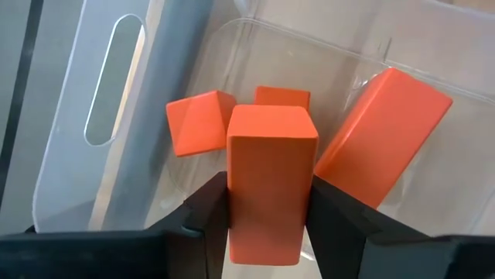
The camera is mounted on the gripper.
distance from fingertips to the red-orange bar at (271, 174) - 2.5 centimeters
